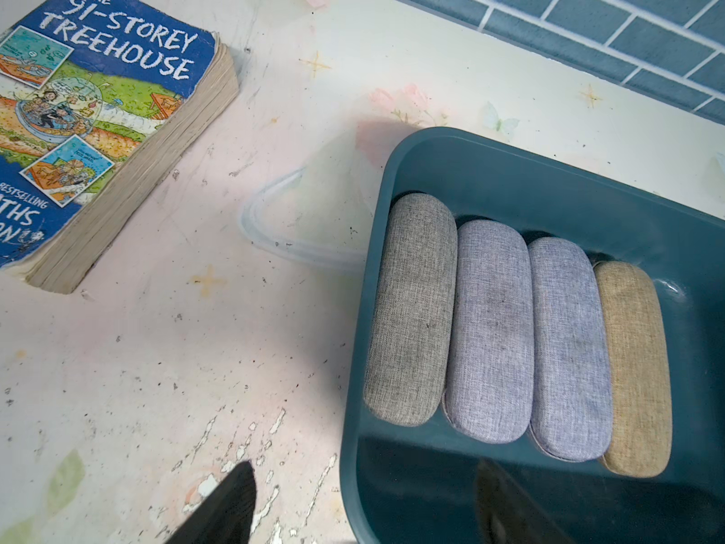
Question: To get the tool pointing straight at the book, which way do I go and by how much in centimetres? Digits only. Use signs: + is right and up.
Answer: (-19.1, 9.7)

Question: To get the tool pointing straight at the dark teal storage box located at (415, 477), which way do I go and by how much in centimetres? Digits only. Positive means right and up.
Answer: (3.5, -12.1)

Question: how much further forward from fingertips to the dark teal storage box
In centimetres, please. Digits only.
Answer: 7.3

